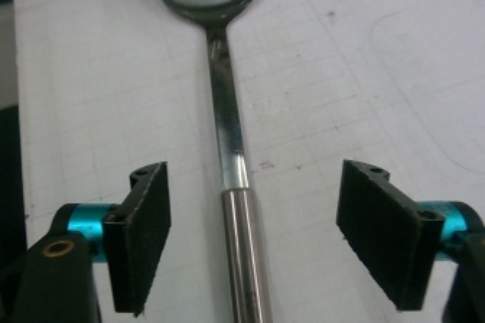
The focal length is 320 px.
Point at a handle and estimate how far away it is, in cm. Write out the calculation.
Pixel: (246, 267)
Edge pixels: (230, 269), (263, 266)
Size in pixels = √((263 - 230)² + (269 - 266)²) = 33 px
Actual size ≈ 1.9 cm
Depth = focal length × actual size / size in pixels = 320 × 1.9 / 33 = 18.4 cm
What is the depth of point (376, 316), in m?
0.171
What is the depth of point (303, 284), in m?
0.180
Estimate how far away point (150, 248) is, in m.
0.085
